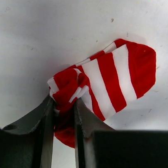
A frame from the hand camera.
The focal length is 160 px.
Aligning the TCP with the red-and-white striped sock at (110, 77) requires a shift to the right.
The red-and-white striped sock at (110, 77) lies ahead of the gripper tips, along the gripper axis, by 1 in.
